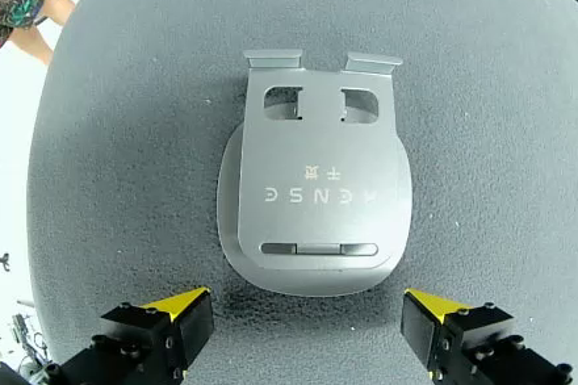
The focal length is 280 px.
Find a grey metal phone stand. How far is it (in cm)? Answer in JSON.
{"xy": [309, 195], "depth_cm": 9.8}
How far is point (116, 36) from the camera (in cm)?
12.3
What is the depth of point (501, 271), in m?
0.117
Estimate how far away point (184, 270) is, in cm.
11.3
